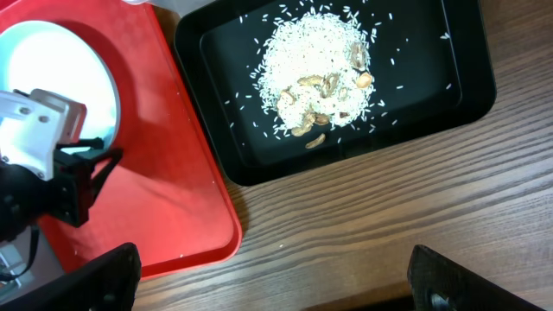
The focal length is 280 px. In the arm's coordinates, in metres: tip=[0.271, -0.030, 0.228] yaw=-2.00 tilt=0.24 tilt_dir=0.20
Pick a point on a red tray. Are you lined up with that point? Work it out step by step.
Red tray: at (162, 208)
Spot straight below the gripper: (304, 138)
Gap right in the image ~ -0.189 m
Gap up in the image ~ -0.104 m
Image right, in the arm's axes = (cos(yaw), sin(yaw)) = (cos(-2.00), sin(-2.00)) = (-0.416, -0.909)
Image up, in the arm's axes = (-sin(yaw), cos(yaw)) = (0.909, -0.416)
Move = gap right * image right + gap up * image up = -0.189 * (-0.416, -0.909) + (-0.104) * (0.909, -0.416) = (-0.016, 0.215) m
New position = tip + move = (0.271, -0.030) + (-0.016, 0.215) = (0.255, 0.185) m
Distance to move = sqrt((-0.016)**2 + 0.215**2) = 0.216 m
Lined up (within 0.02 m)? 0.216 >= 0.02, so no
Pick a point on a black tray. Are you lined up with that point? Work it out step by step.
Black tray: at (436, 61)
Spot straight below the gripper: (304, 138)
Gap right in the image ~ 0.130 m
Gap up in the image ~ 0.083 m
Image right, in the arm's axes = (cos(yaw), sin(yaw)) = (cos(-2.00), sin(-2.00)) = (-0.416, -0.909)
Image up, in the arm's axes = (-sin(yaw), cos(yaw)) = (0.909, -0.416)
Move = gap right * image right + gap up * image up = 0.130 * (-0.416, -0.909) + 0.083 * (0.909, -0.416) = (0.021, -0.153) m
New position = tip + move = (0.271, -0.030) + (0.021, -0.153) = (0.292, -0.183) m
Distance to move = sqrt(0.021**2 + (-0.153)**2) = 0.154 m
Lined up (within 0.02 m)? 0.154 >= 0.02, so no
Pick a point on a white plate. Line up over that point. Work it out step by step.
White plate: at (50, 61)
Spot straight below the gripper: (304, 138)
Gap right in the image ~ -0.320 m
Gap up in the image ~ 0.088 m
Image right, in the arm's axes = (cos(yaw), sin(yaw)) = (cos(-2.00), sin(-2.00)) = (-0.416, -0.909)
Image up, in the arm's axes = (-sin(yaw), cos(yaw)) = (0.909, -0.416)
Move = gap right * image right + gap up * image up = -0.320 * (-0.416, -0.909) + 0.088 * (0.909, -0.416) = (0.213, 0.254) m
New position = tip + move = (0.271, -0.030) + (0.213, 0.254) = (0.484, 0.224) m
Distance to move = sqrt(0.213**2 + 0.254**2) = 0.331 m
Lined up before the move (within 0.02 m)? 0.331 >= 0.02, so no
